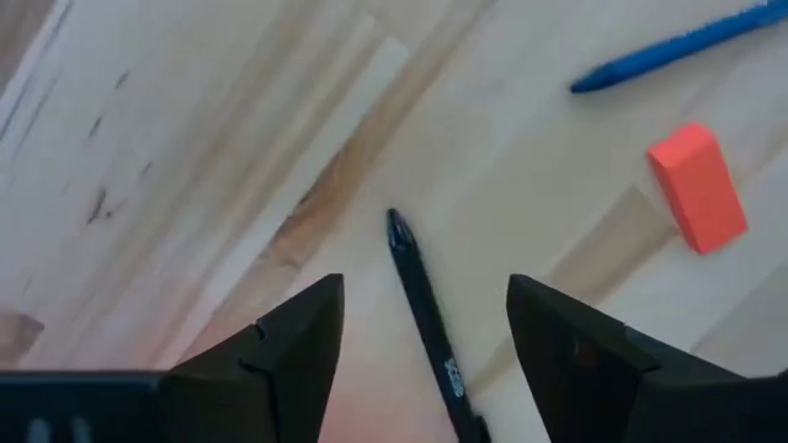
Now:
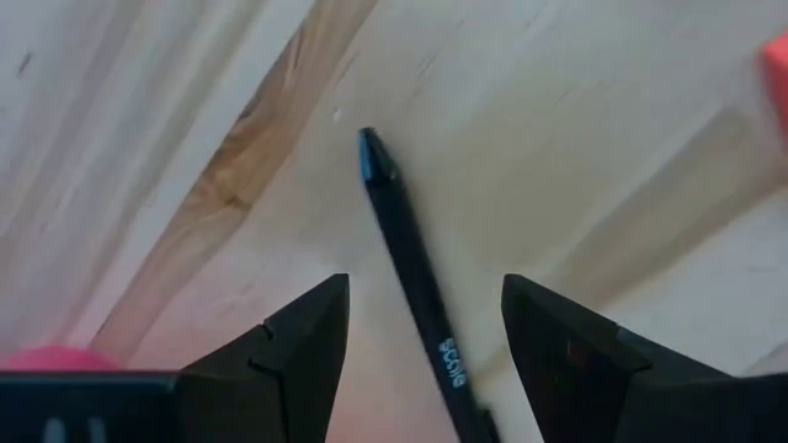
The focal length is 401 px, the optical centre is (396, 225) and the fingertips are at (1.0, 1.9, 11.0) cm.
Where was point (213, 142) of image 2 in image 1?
[278, 220]
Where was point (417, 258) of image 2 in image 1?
[428, 300]
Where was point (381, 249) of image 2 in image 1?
[401, 296]
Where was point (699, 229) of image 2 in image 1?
[622, 270]
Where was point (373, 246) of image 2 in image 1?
[396, 295]
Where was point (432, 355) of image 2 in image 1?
[437, 370]
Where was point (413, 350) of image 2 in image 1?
[422, 369]
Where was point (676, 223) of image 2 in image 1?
[606, 266]
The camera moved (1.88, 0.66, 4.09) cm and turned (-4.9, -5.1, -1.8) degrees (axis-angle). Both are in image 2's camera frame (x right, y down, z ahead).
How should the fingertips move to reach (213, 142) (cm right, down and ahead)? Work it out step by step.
Same point in image 1: (278, 220)
Lens distortion: small
Without the rotation = (278, 220) rotated by (4.9, 5.1, 1.8) degrees = (316, 183)
Parallax in x = 316 - 213 = 103 px
Pixels from centre = 316 - 396 = -80 px
Depth = (focal length * move right - pixels from centre * move ahead) / parallax = (401 * 1.88 - (-80) * 4.09) / 103 = (753.88 - (-327.2)) / 103 = 1081.08 / 103 = 10.5 cm
Right of the camera = (x - centre x) * depth / focal length = (213 - 396) * 10.5 / 401 = -4.8 cm
Down from the camera = (y - centre y) * depth / focal length = (142 - 225) * 10.5 / 401 = -2.2 cm
Offset = (right, down, depth) - fingertips = (-4.8, -2.2, 10.5) - (1.0, 1.9, 11.0) = (-5.8, -4.1, -0.5) cm
Between the fingers? no
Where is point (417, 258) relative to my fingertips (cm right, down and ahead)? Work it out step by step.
Same point in image 1: (428, 300)
Lens distortion: small
Without the rotation = (428, 300) rotated by (4.9, 5.1, 1.8) degrees = (462, 267)
Parallax in x = 462 - 417 = 45 px
Pixels from centre = 462 - 396 = 66 px
Depth = (focal length * move right - pixels from centre * move ahead) / parallax = (401 * 1.88 - 66 * 4.09) / 45 = (753.88 - 269.94) / 45 = 483.94 / 45 = 10.8 cm
Right of the camera = (x - centre x) * depth / focal length = (417 - 396) * 10.8 / 401 = 0.6 cm
Down from the camera = (y - centre y) * depth / focal length = (258 - 225) * 10.8 / 401 = 0.9 cm
Offset = (right, down, depth) - fingertips = (0.6, 0.9, 10.8) - (1.0, 1.9, 11.0) = (-0.4, -1.0, -0.2) cm
Between the fingers? maybe
